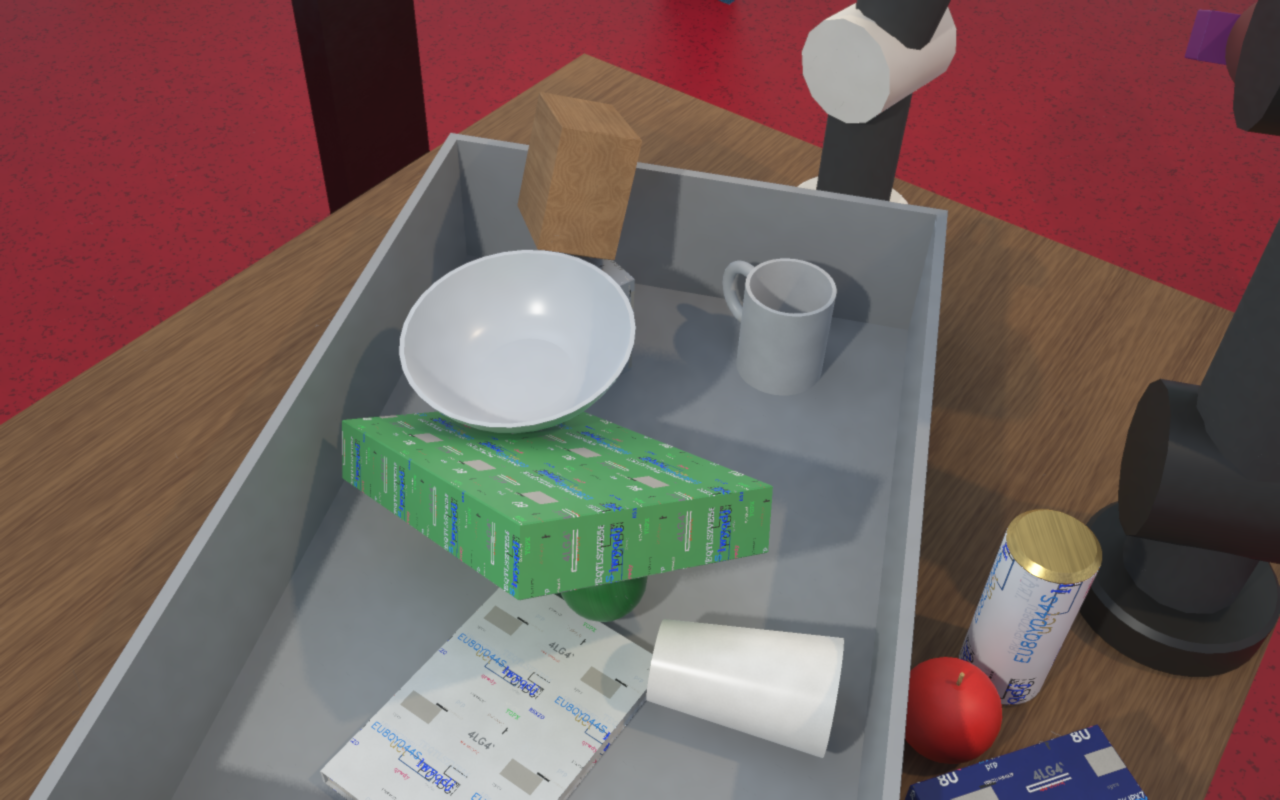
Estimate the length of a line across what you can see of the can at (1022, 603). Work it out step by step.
Actual size ≈ 5.1 cm
Opposite edges: (986, 586), (1070, 626)
Size in the image = √((1070 − 986)² + (626 − 586)²) = 93 px
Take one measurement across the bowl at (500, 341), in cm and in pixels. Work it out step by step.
Actual size ≈ 15.4 cm
Opposite edges: (400, 341), (633, 341)
Size in the image = 633 − 400 = 233 px
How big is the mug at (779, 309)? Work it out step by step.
Actual size ≈ 10.5 cm
Opposite edges: (779, 259), (779, 394)
Size in the image = 394 − 259 = 135 px
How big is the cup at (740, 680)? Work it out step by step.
Actual size ≈ 10.7 cm
Opposite edges: (651, 665), (836, 698)
Size in the image = √((836 − 651)² + (698 − 665)²) = 188 px
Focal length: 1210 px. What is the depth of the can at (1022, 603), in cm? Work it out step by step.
Distance = focal length × actual size ÷ size in the image = 1210 × 5.1 ÷ 93 = 66.4 cm
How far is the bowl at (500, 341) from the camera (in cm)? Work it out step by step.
Distance = focal length × actual size ÷ size in the image = 1210 × 15.4 ÷ 233 = 80.0 cm
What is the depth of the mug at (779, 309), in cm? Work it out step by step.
Distance = focal length × actual size ÷ size in the image = 1210 × 10.5 ÷ 135 = 94.1 cm
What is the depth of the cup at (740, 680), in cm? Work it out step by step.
Distance = focal length × actual size ÷ size in the image = 1210 × 10.7 ÷ 188 = 68.9 cm
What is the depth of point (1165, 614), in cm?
76.8
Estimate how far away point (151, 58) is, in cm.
273.5
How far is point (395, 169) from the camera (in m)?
2.08
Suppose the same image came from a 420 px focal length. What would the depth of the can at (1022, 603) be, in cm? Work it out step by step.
Distance = focal length × actual size ÷ size in the image = 420 × 5.1 ÷ 93 = 23.0 cm
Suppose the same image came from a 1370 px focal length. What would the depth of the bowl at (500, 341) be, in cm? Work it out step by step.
Distance = focal length × actual size ÷ size in the image = 1370 × 15.4 ÷ 233 = 90.5 cm
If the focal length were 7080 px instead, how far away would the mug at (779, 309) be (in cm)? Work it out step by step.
Distance = focal length × actual size ÷ size in the image = 7080 × 10.5 ÷ 135 = 550.7 cm
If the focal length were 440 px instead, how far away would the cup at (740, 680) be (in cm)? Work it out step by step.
Distance = focal length × actual size ÷ size in the image = 440 × 10.7 ÷ 188 = 25.0 cm
